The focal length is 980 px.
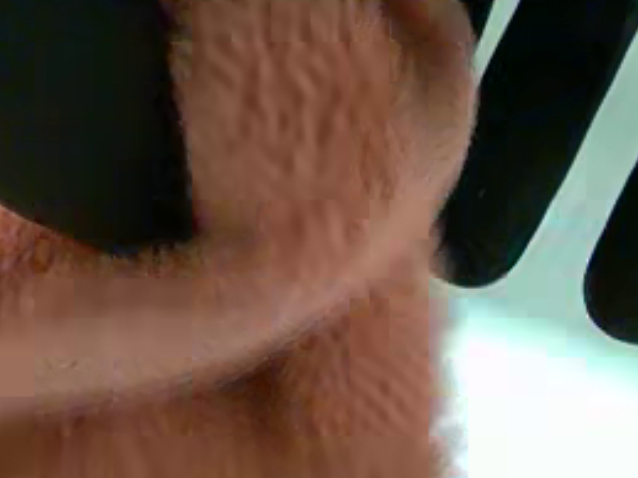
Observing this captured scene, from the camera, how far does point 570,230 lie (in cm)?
61.4

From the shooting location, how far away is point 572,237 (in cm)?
61.4

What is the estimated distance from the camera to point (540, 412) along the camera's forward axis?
0.505 meters

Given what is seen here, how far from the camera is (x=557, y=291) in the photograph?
2.048ft

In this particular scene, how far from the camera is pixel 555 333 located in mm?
632
